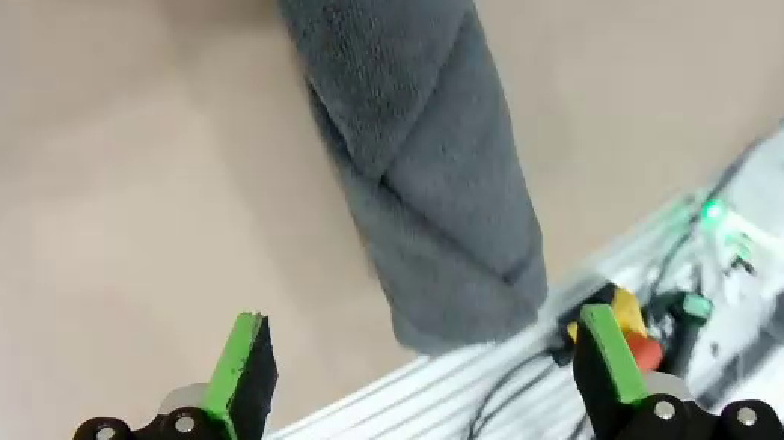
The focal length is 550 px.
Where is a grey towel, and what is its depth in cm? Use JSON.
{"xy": [404, 103], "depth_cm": 19.8}
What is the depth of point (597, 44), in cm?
29.9
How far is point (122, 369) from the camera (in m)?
0.251
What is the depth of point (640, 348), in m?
0.507
